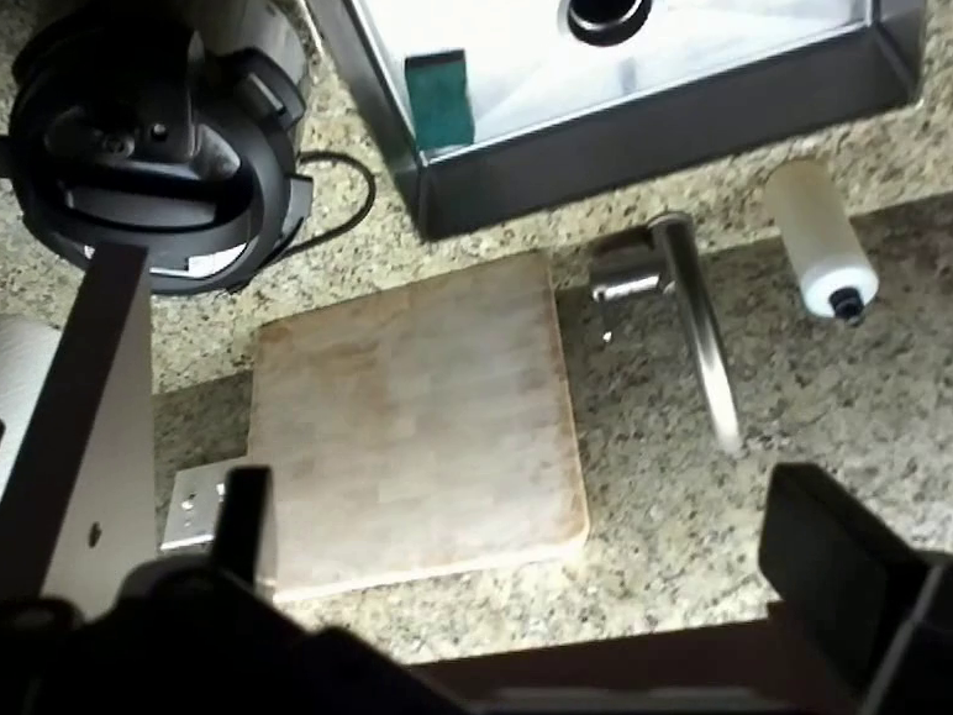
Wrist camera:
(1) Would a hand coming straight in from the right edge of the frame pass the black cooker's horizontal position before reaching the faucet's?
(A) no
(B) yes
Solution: A
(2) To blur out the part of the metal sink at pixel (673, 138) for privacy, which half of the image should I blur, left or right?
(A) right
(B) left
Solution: A
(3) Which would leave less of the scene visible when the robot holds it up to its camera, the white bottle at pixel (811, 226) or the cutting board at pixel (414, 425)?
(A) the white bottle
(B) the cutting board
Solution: B
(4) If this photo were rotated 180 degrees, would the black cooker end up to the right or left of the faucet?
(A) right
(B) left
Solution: A
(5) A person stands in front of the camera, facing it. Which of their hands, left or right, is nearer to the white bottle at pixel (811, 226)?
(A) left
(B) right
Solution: A
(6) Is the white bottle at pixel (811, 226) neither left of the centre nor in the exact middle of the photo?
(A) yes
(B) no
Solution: A
